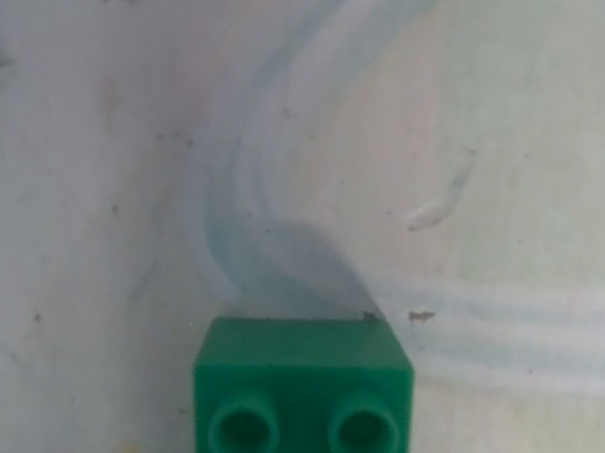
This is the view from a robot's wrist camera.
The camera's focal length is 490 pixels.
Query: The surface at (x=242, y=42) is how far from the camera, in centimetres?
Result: 8.2
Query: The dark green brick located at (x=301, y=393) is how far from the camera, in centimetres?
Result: 7.0
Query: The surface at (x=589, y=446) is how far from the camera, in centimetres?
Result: 9.4
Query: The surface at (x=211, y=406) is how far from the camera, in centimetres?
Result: 7.0
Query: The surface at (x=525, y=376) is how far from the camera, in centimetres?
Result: 9.1
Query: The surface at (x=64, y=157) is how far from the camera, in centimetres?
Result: 8.5
